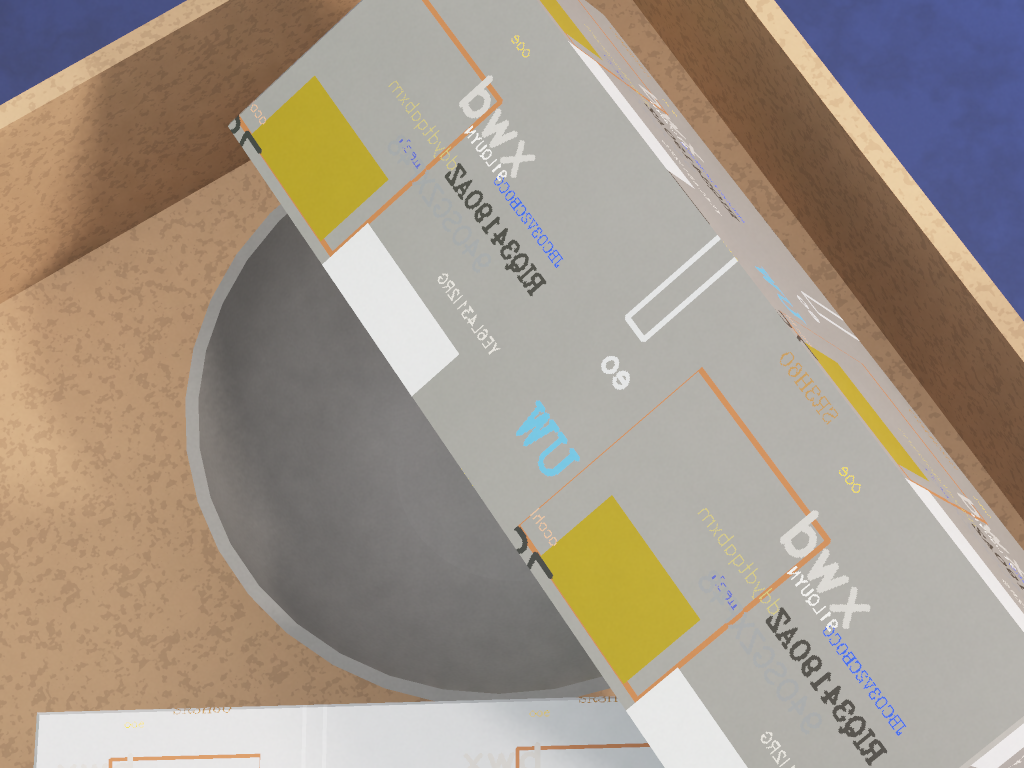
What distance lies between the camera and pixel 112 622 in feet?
2.196

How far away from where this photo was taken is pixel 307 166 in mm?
581

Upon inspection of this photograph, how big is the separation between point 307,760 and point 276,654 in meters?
0.089

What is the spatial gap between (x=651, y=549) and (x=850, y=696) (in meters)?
0.049

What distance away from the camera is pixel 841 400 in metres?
0.518

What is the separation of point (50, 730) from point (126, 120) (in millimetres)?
159

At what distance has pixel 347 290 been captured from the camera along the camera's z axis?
0.570m

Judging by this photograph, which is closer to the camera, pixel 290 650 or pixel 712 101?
pixel 290 650

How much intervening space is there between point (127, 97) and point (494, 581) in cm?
14.3

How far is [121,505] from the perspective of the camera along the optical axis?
0.681 meters

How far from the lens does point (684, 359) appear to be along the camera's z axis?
1.751ft

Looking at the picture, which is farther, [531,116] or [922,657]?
[531,116]

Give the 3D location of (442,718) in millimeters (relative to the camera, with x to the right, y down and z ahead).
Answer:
(-14, 69, 577)

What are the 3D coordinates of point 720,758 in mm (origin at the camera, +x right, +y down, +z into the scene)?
(38, 68, 514)

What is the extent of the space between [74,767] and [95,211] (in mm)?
168

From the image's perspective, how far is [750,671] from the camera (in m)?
0.515

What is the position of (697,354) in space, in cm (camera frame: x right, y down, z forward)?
(3.5, -0.6, 53.3)

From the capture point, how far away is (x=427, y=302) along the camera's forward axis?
1.842 ft

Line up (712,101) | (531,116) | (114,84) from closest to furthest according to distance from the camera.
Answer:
1. (531,116)
2. (114,84)
3. (712,101)

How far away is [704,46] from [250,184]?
12.0 centimetres

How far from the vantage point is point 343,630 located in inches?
25.02

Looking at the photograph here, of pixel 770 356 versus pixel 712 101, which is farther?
pixel 712 101

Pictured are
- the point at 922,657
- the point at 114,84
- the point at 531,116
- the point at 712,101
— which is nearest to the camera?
the point at 922,657
